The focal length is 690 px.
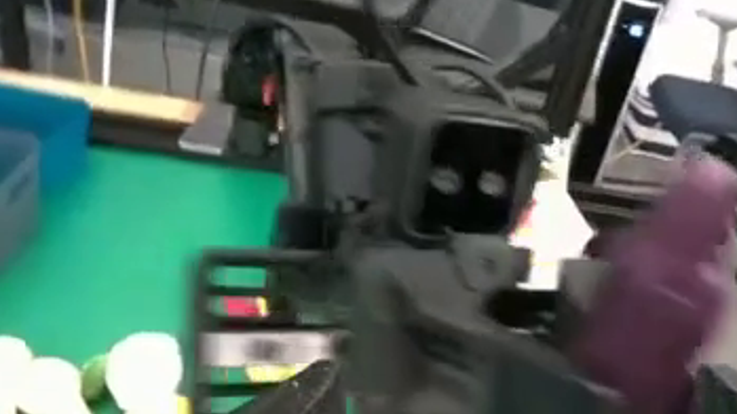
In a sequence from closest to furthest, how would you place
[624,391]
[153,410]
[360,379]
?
[624,391] → [360,379] → [153,410]

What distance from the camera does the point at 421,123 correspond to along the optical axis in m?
0.220

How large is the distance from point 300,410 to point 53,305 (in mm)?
595

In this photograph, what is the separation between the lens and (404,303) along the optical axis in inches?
7.29

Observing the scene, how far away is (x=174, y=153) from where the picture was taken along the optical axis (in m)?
0.878

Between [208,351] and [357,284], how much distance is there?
0.146ft

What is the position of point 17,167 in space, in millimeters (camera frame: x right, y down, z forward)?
(-314, -33, 655)

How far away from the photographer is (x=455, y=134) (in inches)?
8.81

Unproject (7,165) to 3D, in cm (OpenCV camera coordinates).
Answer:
(-35.1, -3.7, 71.2)

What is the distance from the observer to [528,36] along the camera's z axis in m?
1.361

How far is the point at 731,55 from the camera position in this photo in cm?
271.7

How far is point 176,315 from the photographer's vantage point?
628mm

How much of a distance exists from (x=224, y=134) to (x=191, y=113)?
0.084 m

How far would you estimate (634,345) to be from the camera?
13.6cm

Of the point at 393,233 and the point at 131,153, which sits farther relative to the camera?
the point at 131,153

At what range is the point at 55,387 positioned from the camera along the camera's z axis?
497 millimetres

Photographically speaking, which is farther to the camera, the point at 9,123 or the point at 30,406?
the point at 9,123

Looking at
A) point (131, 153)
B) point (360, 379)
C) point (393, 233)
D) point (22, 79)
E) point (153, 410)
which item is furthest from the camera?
point (22, 79)

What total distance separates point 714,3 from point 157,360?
2.978 meters

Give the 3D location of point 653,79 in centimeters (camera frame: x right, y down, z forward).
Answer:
(117.2, -52.3, 276.4)

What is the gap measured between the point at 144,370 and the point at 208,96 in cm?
57.2

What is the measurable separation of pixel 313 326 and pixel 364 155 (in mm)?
104

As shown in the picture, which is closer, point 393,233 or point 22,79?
point 393,233
